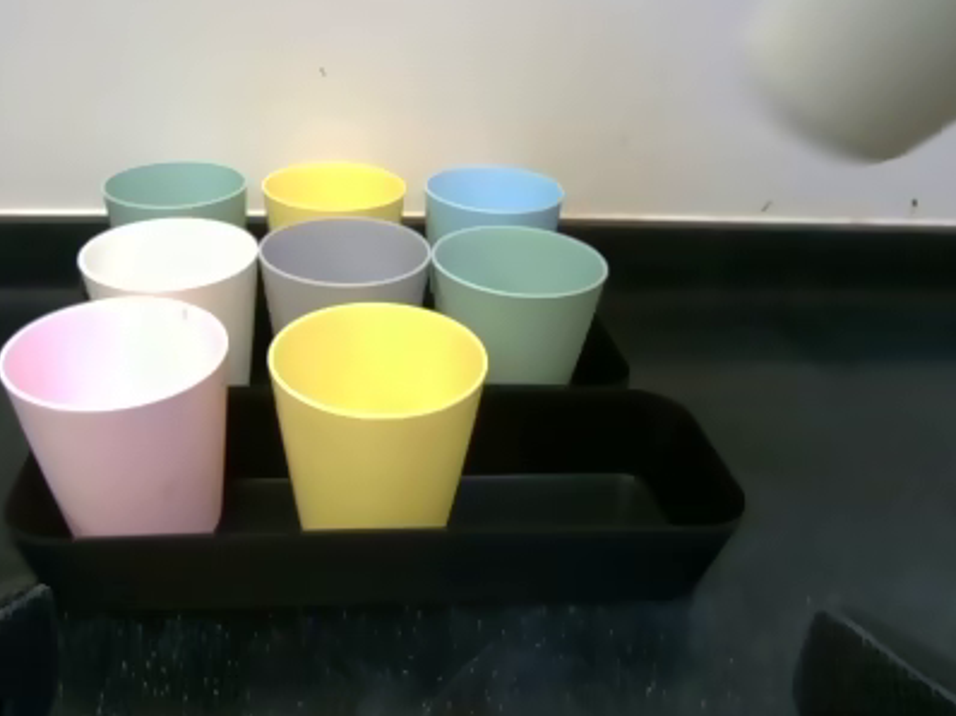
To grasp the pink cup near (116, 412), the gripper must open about 6.7 cm.
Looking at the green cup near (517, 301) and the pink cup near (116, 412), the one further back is the green cup.
